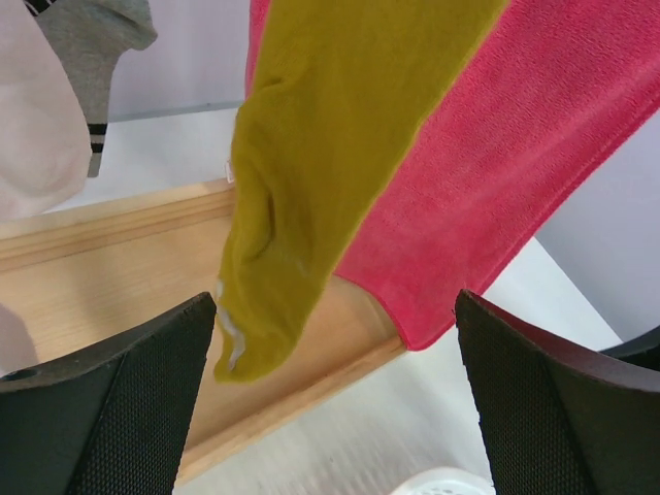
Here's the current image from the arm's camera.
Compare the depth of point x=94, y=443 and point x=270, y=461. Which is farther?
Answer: point x=270, y=461
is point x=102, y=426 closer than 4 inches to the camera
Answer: Yes
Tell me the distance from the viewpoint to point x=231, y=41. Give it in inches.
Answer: 19.4
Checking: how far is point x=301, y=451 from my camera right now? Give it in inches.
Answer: 13.6
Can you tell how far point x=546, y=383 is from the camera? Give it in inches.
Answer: 3.4
